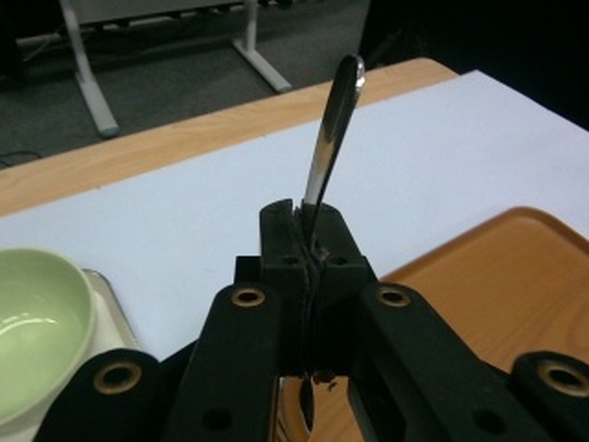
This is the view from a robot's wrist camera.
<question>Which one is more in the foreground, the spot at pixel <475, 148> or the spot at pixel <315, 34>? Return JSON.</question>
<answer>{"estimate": "spot at pixel <475, 148>"}</answer>
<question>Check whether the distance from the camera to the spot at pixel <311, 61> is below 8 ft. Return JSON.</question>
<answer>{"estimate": true}</answer>
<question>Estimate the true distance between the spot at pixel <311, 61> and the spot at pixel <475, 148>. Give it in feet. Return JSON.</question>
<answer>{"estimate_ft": 5.0}</answer>
